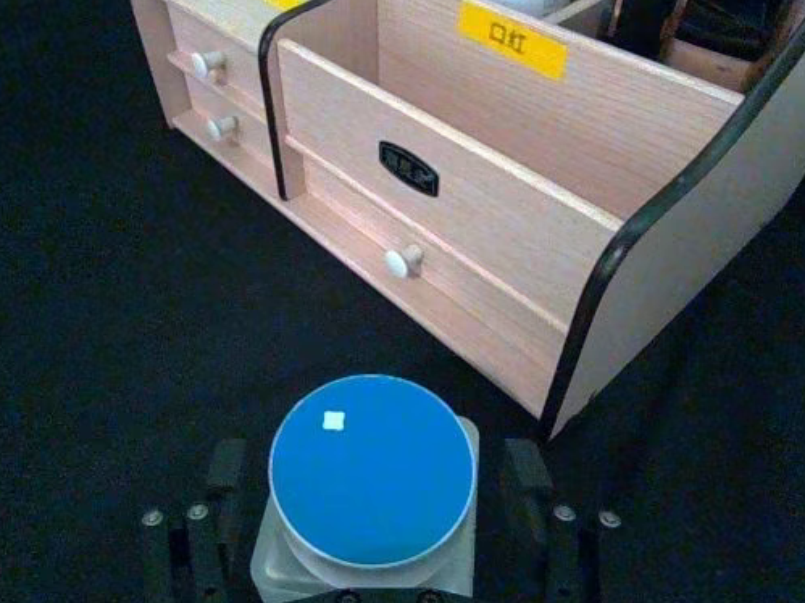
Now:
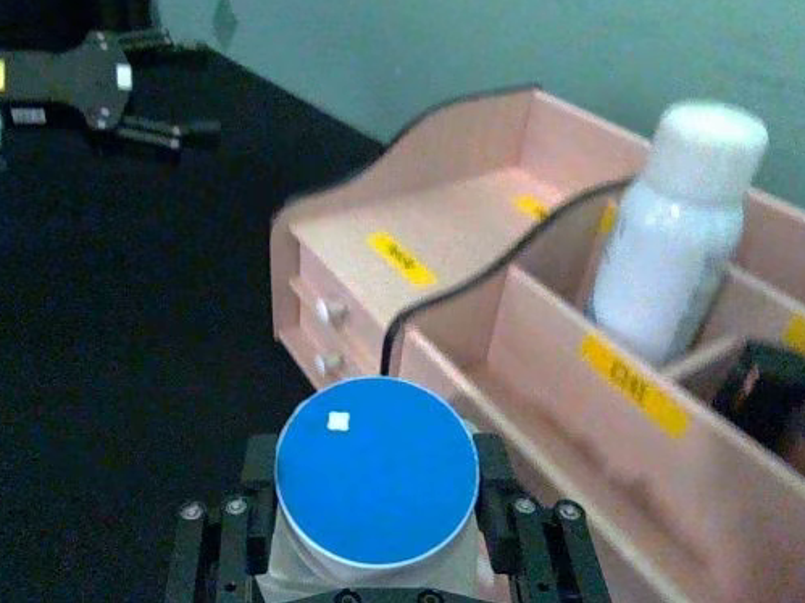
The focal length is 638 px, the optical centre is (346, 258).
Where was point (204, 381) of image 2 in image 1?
[101, 177]
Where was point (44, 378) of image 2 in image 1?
out of view
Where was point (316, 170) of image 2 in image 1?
out of view
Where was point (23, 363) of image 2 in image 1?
out of view
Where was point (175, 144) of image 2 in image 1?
out of view
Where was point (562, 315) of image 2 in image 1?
out of view
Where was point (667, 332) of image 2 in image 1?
out of view
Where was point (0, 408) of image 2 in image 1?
out of view
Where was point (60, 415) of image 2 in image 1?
out of view
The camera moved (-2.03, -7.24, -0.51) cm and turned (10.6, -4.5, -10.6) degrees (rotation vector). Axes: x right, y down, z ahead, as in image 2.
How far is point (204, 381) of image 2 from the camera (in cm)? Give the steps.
Same point in image 1: (101, 177)
Lens distortion: small
With the camera's turn undone = (101, 177) rotated by (-10.6, 4.5, 10.6) degrees = (167, 258)
Shift in y = 258 - 381 = -123 px
Pixels from centre = 258 - 258 = 0 px
Depth = (focal length * move down - pixels from centre * move ahead) / shift = (638 * (-7.24) - 0 * (-0.51)) / (-123) = (-4619.12 - 0) / (-123) = -4619.12 / (-123) = 37.6 cm
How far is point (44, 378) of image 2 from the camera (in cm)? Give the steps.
Same point in image 1: out of view, so can't triangulate
Depth ~ 36.7 cm
